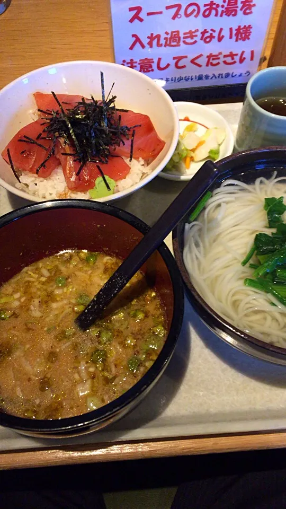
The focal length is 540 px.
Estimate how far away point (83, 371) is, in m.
0.364
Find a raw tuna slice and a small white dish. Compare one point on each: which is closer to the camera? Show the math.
Raw tuna slice: pixel (88, 170), depth ≈ 43.4 cm
Small white dish: pixel (208, 123), depth ≈ 51.6 cm
Comparison: 43.4 < 51.6
Closer to the camera: raw tuna slice
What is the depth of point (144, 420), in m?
0.371
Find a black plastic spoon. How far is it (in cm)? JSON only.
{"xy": [150, 243], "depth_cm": 35.6}
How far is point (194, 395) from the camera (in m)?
0.383
